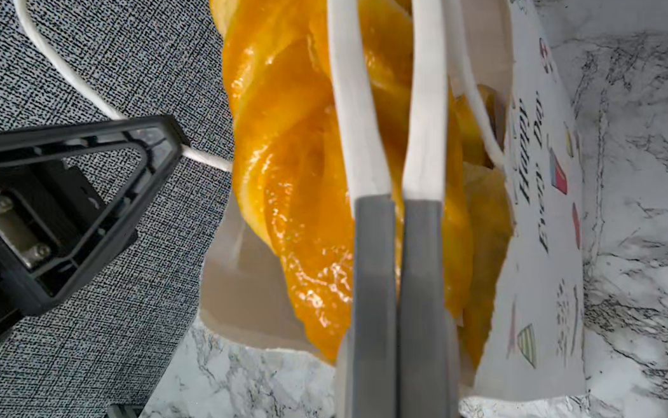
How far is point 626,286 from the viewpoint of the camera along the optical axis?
0.308m

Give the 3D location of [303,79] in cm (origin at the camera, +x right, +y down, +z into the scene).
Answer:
(-0.8, -3.6, 12.9)

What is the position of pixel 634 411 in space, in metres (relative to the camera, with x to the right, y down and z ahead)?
(0.218, 0.138, 0.280)

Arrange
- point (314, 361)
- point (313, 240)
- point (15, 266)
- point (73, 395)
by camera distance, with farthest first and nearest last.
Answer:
point (73, 395), point (314, 361), point (15, 266), point (313, 240)

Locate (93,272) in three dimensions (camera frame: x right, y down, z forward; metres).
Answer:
(-0.102, 0.026, 0.208)

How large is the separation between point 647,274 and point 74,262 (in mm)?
366

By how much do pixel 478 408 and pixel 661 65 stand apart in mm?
332

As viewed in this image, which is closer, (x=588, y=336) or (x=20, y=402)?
(x=588, y=336)

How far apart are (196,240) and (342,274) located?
588 mm

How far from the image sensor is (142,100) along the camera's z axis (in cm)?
55.3

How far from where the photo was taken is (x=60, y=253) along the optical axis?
0.622 ft

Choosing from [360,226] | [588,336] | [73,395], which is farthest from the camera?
[73,395]

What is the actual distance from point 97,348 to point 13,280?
49.8cm

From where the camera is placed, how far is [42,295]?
18.7 centimetres

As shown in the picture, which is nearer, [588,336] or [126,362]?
[588,336]

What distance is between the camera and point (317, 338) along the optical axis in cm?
11.6

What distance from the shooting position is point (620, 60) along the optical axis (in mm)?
368

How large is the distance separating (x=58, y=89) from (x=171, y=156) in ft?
1.307

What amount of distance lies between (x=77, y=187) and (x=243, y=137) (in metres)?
0.101

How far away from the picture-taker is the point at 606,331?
0.308 metres

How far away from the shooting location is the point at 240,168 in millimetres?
137

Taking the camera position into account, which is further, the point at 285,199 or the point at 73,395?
the point at 73,395

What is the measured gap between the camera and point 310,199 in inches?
4.66
